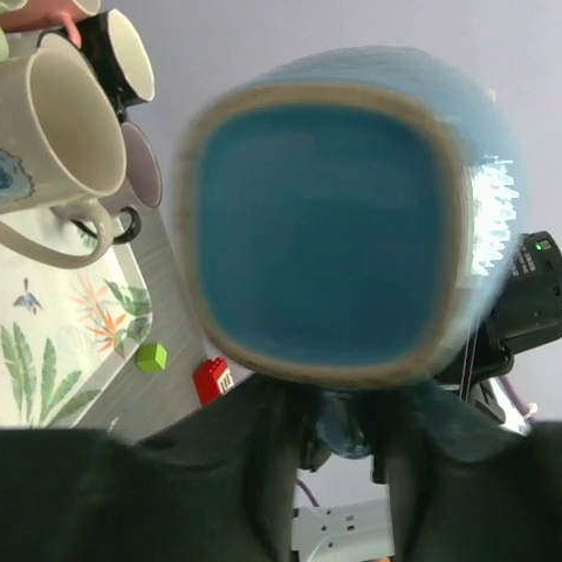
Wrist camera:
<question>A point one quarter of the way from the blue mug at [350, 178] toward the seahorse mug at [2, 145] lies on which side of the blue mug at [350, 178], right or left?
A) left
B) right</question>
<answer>A</answer>
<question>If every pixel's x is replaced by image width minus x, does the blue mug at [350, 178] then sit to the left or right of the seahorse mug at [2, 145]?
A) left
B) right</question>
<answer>A</answer>
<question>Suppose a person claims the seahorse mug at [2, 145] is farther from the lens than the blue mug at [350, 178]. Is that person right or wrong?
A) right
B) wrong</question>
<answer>A</answer>
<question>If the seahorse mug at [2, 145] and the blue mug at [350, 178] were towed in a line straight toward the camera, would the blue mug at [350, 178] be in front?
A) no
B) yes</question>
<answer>B</answer>
